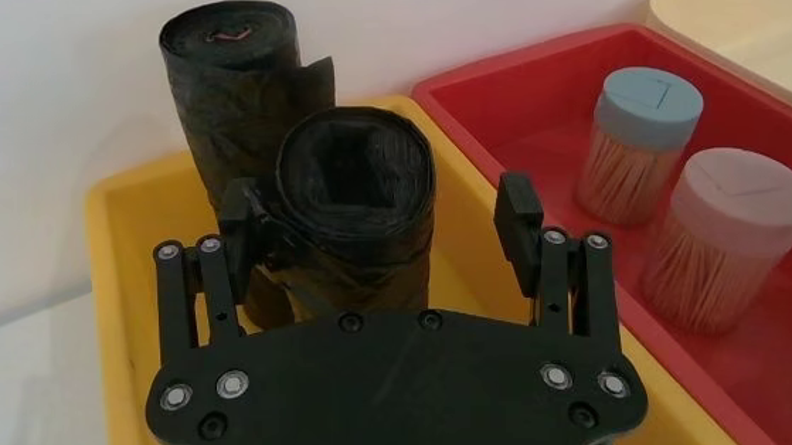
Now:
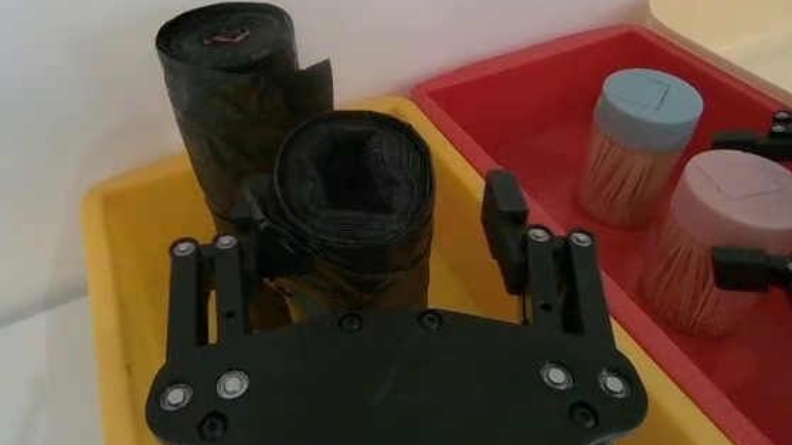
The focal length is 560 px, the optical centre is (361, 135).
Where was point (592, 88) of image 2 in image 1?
[593, 87]
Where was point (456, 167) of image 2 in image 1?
[457, 164]
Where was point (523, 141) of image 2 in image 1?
[524, 139]
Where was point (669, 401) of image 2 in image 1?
[669, 399]
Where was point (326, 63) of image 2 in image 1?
[328, 60]
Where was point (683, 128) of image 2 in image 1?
[683, 126]
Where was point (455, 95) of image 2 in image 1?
[456, 93]
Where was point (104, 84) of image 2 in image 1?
[107, 82]
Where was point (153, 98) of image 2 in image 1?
[156, 96]
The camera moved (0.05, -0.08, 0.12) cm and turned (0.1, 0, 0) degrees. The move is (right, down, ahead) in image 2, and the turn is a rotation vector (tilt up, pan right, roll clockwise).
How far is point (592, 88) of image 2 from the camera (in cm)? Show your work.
Same point in image 1: (593, 87)
Lens distortion: small
With the camera's turn undone = (593, 87) rotated by (-0.1, 0, 0) degrees = (593, 88)
Shift in x = 593 - 592 = 1 px, too small to triangulate
Depth ≈ 40.3 cm
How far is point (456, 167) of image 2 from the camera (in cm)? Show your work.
Same point in image 1: (457, 164)
Lens distortion: small
With the camera's turn undone = (457, 164) rotated by (-0.1, 0, 0) degrees = (457, 165)
Shift in y = 165 - 167 = -2 px, too small to triangulate
Depth ≈ 28.1 cm
